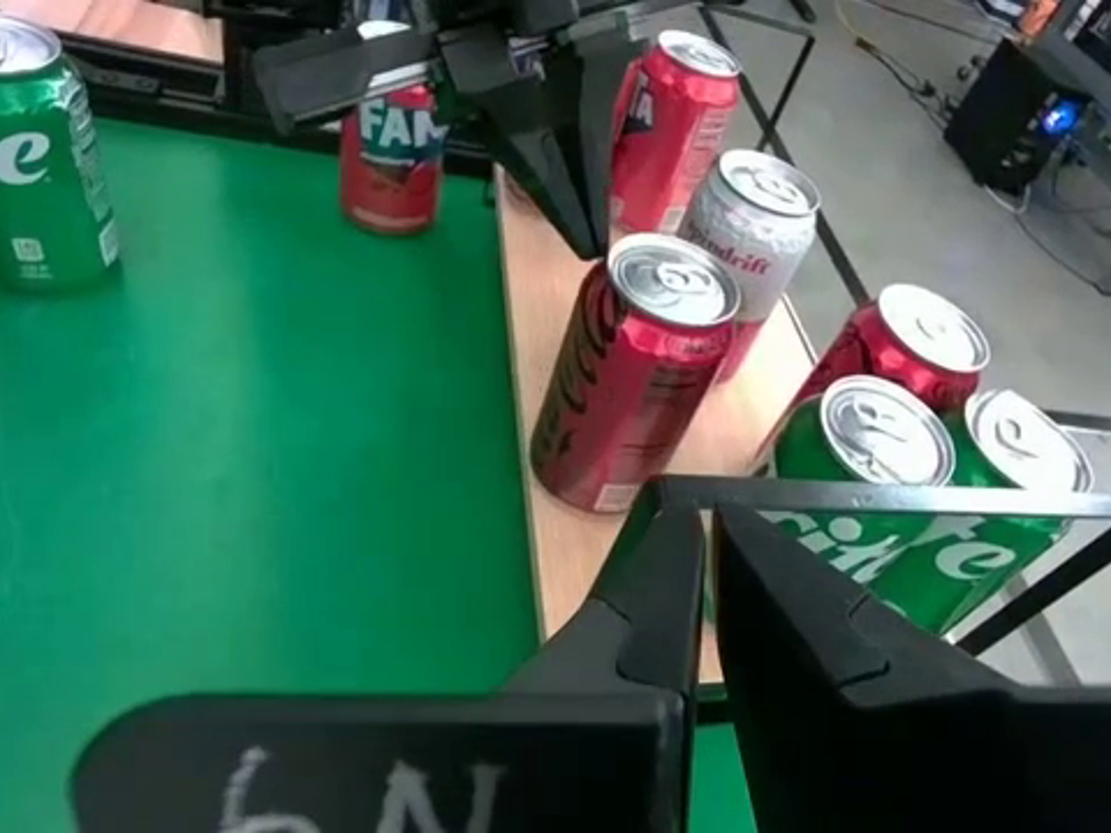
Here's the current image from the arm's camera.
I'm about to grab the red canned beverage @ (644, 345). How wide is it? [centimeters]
6.1 cm.
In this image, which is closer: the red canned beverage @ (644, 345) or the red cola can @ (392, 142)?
The red canned beverage.
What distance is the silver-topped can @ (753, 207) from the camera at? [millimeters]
357 mm.
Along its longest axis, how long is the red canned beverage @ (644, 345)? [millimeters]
128 mm.
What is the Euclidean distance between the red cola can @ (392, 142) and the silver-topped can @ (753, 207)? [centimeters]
23.7 cm.
